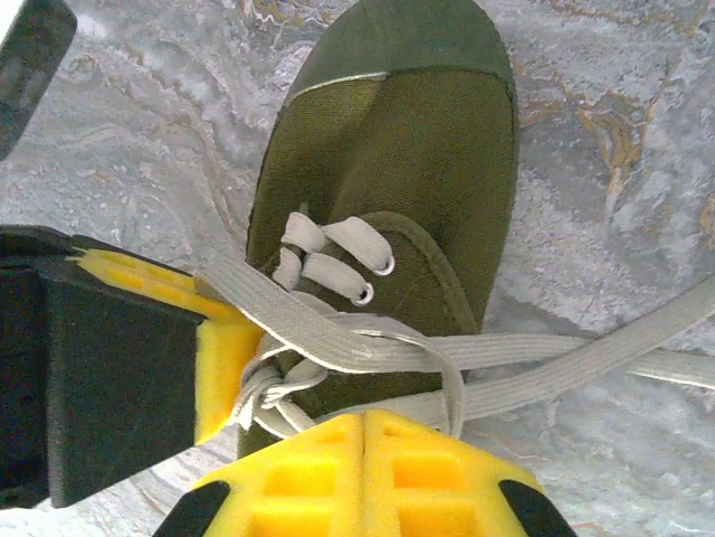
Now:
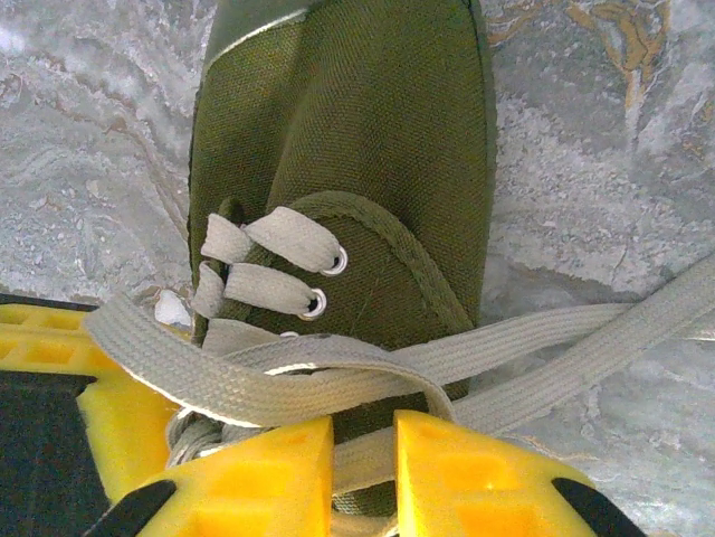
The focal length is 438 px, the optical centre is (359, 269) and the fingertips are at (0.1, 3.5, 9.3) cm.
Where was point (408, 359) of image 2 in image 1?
[432, 347]
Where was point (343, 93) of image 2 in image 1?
[408, 140]
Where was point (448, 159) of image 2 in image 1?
[479, 206]
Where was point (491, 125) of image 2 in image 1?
[512, 187]
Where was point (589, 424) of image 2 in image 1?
[546, 431]
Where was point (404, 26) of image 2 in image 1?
[462, 102]
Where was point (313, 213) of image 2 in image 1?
[376, 226]
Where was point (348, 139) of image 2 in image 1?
[407, 175]
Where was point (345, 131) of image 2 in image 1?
[406, 169]
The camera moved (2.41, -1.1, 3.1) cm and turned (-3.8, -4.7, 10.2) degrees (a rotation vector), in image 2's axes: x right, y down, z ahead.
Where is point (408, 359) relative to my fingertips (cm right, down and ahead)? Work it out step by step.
Same point in image 1: (432, 347)
Lens distortion: small
Corrected for the turn = (432, 347) rotated by (3.8, 4.7, -10.2) degrees = (479, 301)
Disparity in x = 479 - 408 = 71 px
Pixels from centre = 479 - 359 = 120 px
Depth = (focal length × move right - pixels from centre × move ahead) / disparity = (438 × 2.41 - 120 × 3.1) / 71 = (1055.58 - 372) / 71 = 683.58 / 71 = 9.6 cm
Right of the camera = (x - centre x) × depth / focal length = (408 - 359) × 9.6 / 438 = 1.1 cm
Down from the camera = (y - centre y) × depth / focal length = (359 - 269) × 9.6 / 438 = 2.0 cm
From the fingertips = (right, down, depth) - fingertips = (1.1, 2.0, 9.6) - (0.1, 3.5, 9.3) = (1.0, -1.5, 0.3) cm
Would the fingertips close on that exact spot? maybe
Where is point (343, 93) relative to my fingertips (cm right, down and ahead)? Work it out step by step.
Same point in image 1: (408, 140)
Lens distortion: small
Corrected for the turn = (408, 140) rotated by (3.8, 4.7, -10.2) degrees = (419, 96)
Disparity in x = 419 - 343 = 76 px
Pixels from centre = 419 - 359 = 60 px
Depth = (focal length × move right - pixels from centre × move ahead) / disparity = (438 × 2.41 - 60 × 3.1) / 76 = (1055.58 - 186) / 76 = 869.58 / 76 = 11.4 cm
Right of the camera = (x - centre x) × depth / focal length = (343 - 359) × 11.4 / 438 = -0.4 cm
Down from the camera = (y - centre y) × depth / focal length = (93 - 269) × 11.4 / 438 = -4.6 cm
From the fingertips = (right, down, depth) - fingertips = (-0.4, -4.6, 11.4) - (0.1, 3.5, 9.3) = (-0.5, -8.1, 2.1) cm
Would the fingertips close on that exact spot? no
